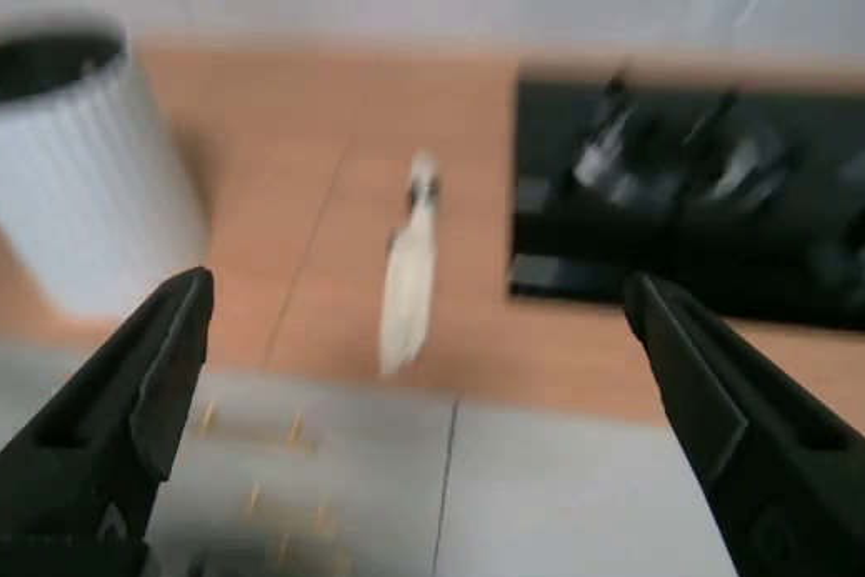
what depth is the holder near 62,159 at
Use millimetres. 347 mm.
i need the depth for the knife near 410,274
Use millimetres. 488 mm.
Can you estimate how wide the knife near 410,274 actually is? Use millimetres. 44 mm.
